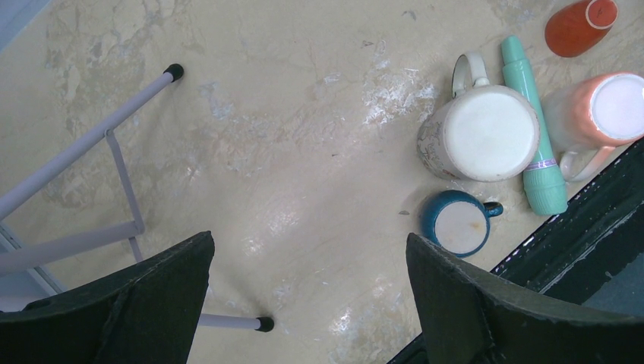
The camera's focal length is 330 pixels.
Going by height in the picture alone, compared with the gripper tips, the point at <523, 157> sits higher.
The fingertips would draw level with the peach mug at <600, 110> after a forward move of 21.2 centimetres.
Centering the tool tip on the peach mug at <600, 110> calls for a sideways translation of 30.5 centimetres to the right.
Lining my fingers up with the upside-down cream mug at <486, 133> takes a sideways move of 17.3 centimetres to the right.
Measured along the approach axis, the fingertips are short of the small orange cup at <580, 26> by 32.0 centimetres.
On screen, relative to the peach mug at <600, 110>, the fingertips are lower.
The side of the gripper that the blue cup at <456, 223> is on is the right.
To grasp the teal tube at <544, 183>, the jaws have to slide right.
